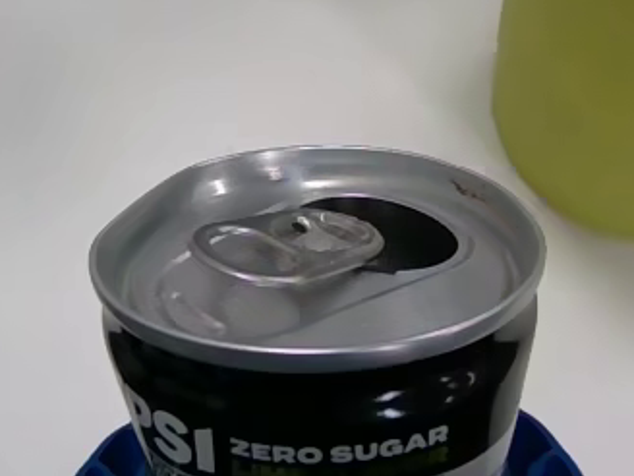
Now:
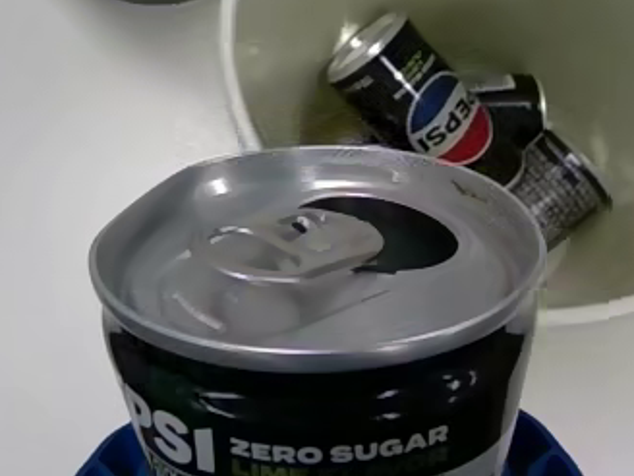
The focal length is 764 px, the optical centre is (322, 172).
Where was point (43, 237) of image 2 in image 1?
[166, 136]
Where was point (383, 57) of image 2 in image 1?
out of view
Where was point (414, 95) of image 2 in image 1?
out of view
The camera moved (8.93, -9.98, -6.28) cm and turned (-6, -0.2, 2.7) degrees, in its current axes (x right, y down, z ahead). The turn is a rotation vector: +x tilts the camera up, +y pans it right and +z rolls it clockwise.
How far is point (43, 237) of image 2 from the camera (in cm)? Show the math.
Same point in image 1: (166, 136)
Lens distortion: small
Corrected for the turn = (166, 136) rotated by (6, 0.2, -2.7) degrees = (164, 63)
Disparity in y = 63 - 237 = -174 px
Pixels from centre = 63 - 172 = -109 px
Depth = (focal length * move down - pixels from centre * move ahead) / disparity = (764 * (-9.98) - (-109) * (-6.28)) / (-174) = (-7624.72 - 684.52) / (-174) = -8309.24 / (-174) = 47.8 cm
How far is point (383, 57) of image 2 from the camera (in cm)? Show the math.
Same point in image 1: out of view, so can't triangulate
Estimated depth ~ 37.5 cm
